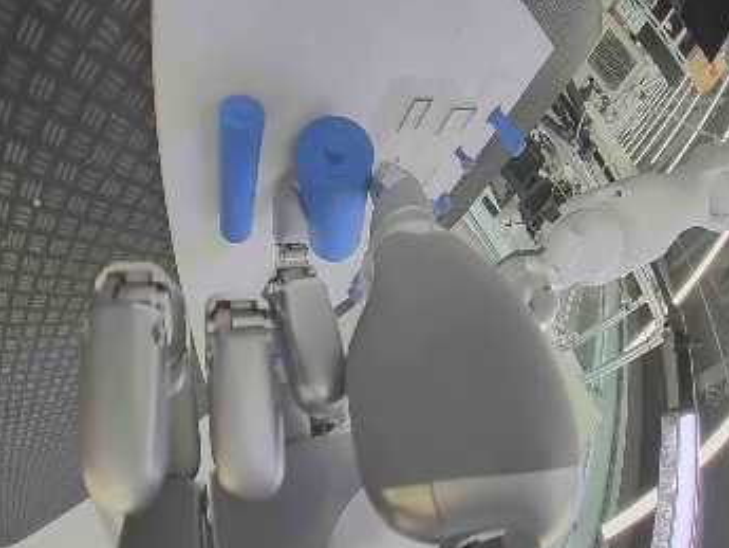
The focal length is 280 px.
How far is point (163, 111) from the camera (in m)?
0.07
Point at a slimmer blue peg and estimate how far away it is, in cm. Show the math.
Pixel: (239, 166)
Opposite edges: (229, 242), (244, 97)
Size in the image = √((244 − 229)² + (242 − 97)²) = 146 px
Physical size ≈ 4.8 cm
Depth = focal length × physical size ÷ size in the image = 280 × 4.8 ÷ 146 = 9.2 cm
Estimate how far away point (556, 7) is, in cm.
18.7
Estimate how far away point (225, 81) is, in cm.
7.6
